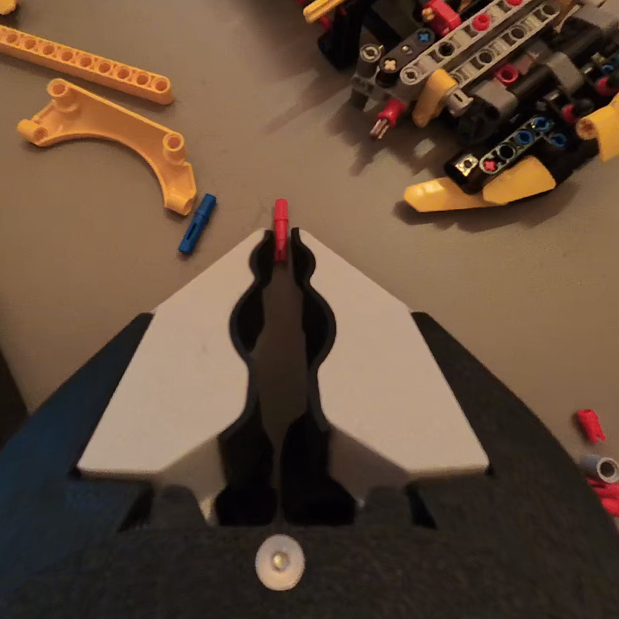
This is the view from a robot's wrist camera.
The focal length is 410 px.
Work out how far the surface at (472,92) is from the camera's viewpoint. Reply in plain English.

The surface at (472,92) has a depth from the camera of 138 mm.

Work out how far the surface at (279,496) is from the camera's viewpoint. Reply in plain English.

The surface at (279,496) has a depth from the camera of 142 mm.

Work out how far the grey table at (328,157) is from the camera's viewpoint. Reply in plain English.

The grey table at (328,157) has a depth from the camera of 158 mm.

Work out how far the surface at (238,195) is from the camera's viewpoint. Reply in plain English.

The surface at (238,195) has a depth from the camera of 154 mm.

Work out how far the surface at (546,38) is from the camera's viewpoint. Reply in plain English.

The surface at (546,38) has a depth from the camera of 157 mm.

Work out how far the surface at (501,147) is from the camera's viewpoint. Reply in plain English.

The surface at (501,147) has a depth from the camera of 139 mm.

